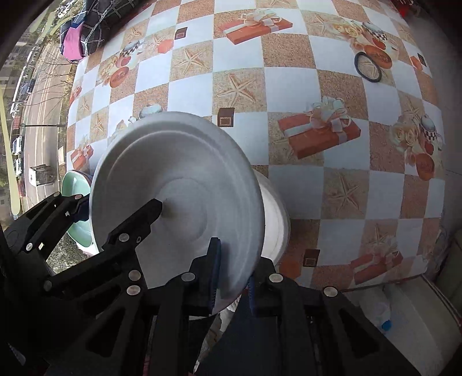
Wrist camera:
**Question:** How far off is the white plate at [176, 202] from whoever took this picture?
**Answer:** about 13.3 cm

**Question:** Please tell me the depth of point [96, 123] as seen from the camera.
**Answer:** about 22.3 cm

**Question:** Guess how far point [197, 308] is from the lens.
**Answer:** about 6.2 cm

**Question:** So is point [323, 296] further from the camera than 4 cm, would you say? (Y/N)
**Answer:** Y

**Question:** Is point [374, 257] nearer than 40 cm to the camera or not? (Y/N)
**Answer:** Y

